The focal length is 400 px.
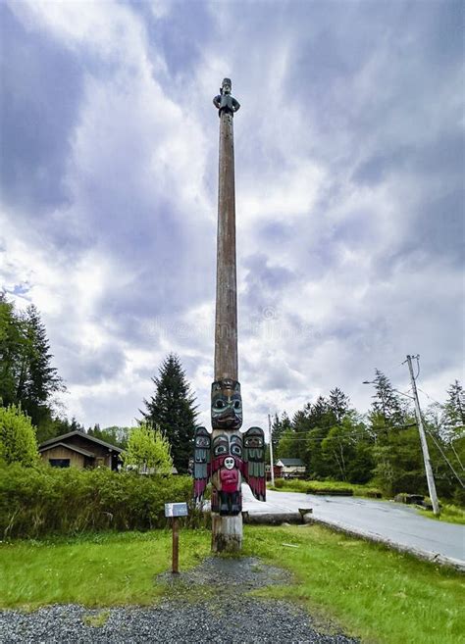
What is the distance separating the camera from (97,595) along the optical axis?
5.08 metres

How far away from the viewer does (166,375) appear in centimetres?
3259

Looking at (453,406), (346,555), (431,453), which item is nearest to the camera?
(346,555)

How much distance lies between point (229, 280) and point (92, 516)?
20.8 feet

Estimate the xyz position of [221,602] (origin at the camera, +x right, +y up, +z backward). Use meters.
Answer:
(-0.14, -3.50, -5.00)

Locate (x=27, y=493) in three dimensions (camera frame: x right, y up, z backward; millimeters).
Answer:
(-4504, -3780, -8812)

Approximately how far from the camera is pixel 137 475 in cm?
1059

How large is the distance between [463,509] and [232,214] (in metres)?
23.1

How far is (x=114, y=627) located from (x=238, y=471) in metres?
3.91

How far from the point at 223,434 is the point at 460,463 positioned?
22562 mm

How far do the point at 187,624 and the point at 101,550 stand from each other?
387cm

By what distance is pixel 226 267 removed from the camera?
9.40 meters

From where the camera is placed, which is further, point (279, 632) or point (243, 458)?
point (243, 458)

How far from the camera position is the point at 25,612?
4.57 metres

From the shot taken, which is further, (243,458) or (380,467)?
(380,467)

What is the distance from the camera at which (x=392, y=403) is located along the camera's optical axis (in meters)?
45.0

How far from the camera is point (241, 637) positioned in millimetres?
4031

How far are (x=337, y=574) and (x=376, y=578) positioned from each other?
596 mm

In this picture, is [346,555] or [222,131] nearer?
[346,555]

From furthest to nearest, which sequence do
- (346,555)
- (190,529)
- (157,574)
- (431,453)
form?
(431,453) → (190,529) → (346,555) → (157,574)

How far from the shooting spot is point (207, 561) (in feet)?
22.7

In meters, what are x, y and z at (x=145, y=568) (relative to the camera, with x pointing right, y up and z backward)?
(-1.37, -3.89, -6.33)

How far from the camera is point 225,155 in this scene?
34.0 ft
